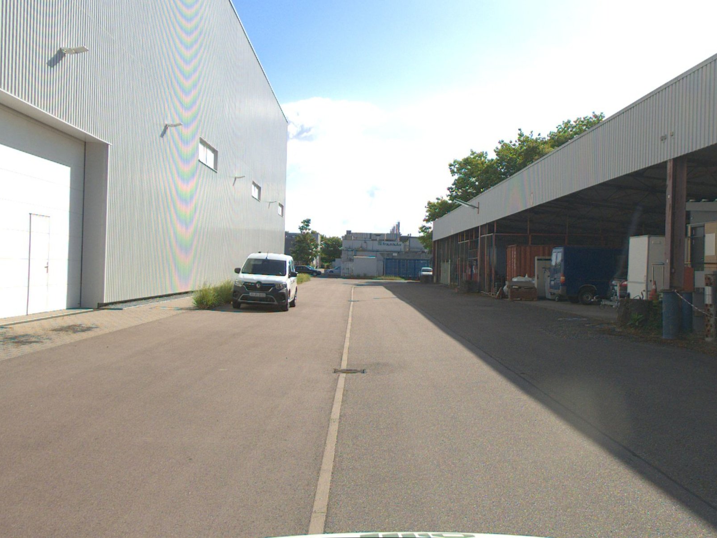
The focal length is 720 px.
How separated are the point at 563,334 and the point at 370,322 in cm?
604

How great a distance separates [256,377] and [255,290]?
13067mm

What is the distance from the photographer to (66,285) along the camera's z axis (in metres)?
19.3

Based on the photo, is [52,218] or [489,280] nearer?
[52,218]

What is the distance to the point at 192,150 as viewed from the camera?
30.3 meters

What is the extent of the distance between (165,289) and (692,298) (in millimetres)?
17939

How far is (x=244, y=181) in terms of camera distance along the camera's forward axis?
146 feet

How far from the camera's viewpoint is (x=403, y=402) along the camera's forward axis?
846cm

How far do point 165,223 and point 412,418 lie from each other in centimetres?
2052

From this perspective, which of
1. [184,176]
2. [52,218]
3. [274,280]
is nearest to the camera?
[52,218]

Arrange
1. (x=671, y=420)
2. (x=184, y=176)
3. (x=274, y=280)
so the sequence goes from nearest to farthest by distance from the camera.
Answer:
(x=671, y=420), (x=274, y=280), (x=184, y=176)

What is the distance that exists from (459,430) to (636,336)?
1004 cm

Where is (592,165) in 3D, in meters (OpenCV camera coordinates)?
(7.29, -3.06, 22.32)

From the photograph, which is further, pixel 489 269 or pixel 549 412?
pixel 489 269

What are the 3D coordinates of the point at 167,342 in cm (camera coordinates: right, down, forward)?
(-356, 130, 1361)

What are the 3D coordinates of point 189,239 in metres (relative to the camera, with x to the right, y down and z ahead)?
(-7.00, -1.16, 30.24)

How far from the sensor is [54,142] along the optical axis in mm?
18329

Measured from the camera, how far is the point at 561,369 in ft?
35.4

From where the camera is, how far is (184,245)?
2939 centimetres

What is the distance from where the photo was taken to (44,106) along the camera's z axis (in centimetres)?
1613

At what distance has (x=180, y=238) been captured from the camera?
28.7 meters

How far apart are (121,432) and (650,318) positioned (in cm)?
1319

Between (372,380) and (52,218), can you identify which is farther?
(52,218)
